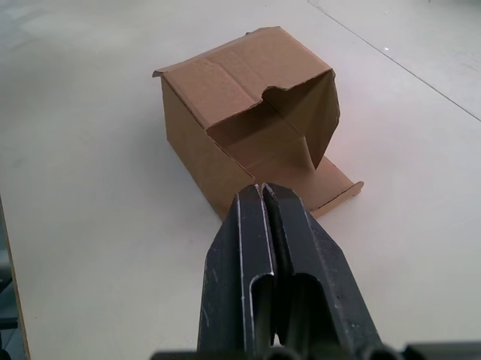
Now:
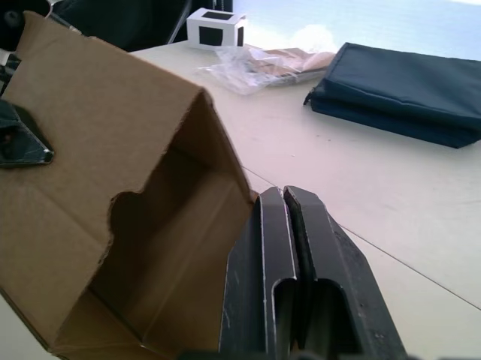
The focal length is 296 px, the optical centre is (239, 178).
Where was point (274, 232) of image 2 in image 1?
on the gripper
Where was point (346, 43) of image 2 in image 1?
out of view
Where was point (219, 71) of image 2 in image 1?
out of view
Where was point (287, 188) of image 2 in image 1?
on the gripper
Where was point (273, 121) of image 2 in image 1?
out of view
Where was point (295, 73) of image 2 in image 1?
out of view
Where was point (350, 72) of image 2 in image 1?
out of view
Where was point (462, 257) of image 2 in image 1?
out of view
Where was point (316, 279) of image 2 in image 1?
on the gripper
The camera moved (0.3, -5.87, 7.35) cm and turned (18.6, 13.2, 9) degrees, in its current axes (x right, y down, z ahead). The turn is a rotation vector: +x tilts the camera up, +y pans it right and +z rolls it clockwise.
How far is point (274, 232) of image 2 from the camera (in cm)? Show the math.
Match in image 1: it moves with the camera, so can't triangulate
Estimated depth ≈ 6.9 cm
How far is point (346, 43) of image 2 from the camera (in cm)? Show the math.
Match in image 1: out of view, so can't triangulate
Estimated depth ≈ 49.6 cm
